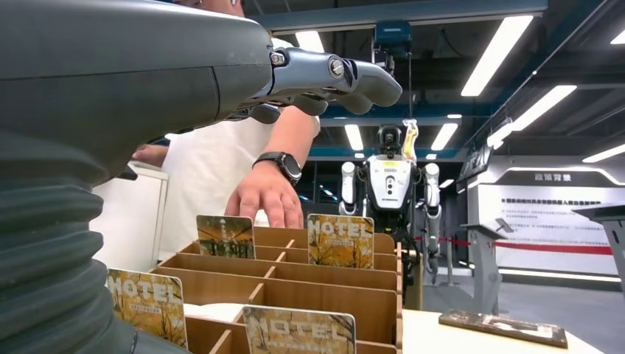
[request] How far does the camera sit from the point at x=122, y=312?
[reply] About 17.7 cm from the camera.
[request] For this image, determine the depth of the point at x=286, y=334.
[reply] 13.4 cm, roughly.
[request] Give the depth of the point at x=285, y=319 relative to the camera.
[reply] 13.3 cm or so.
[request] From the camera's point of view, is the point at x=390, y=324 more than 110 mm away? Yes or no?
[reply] Yes
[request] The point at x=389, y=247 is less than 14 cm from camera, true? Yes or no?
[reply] No
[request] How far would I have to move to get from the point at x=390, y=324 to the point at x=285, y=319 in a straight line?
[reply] About 8.7 cm.
